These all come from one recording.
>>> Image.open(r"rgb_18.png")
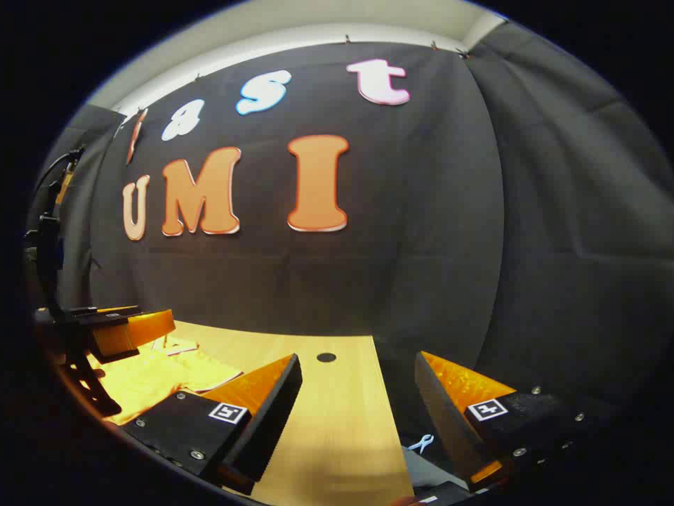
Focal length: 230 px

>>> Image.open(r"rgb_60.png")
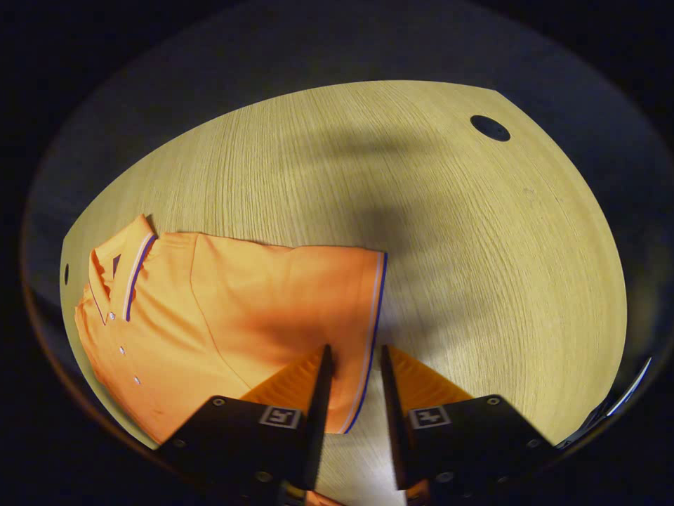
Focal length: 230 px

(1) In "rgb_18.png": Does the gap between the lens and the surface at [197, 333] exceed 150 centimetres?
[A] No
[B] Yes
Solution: A
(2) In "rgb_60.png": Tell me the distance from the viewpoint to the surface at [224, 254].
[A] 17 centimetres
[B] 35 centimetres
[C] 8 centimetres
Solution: A
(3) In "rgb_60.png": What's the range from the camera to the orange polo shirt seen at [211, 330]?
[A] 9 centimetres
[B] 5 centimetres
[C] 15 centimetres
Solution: C
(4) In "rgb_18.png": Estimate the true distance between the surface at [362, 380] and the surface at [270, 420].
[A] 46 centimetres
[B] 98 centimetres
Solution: A
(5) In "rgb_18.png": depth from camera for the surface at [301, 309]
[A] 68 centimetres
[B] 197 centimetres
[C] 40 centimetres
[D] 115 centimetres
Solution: A
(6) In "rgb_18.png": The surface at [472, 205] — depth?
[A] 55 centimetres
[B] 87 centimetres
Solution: A
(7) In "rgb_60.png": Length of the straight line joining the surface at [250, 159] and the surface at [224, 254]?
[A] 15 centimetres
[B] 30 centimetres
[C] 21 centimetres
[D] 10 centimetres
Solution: D
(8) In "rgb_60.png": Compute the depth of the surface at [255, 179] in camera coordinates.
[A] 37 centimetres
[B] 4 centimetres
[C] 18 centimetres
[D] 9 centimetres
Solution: C
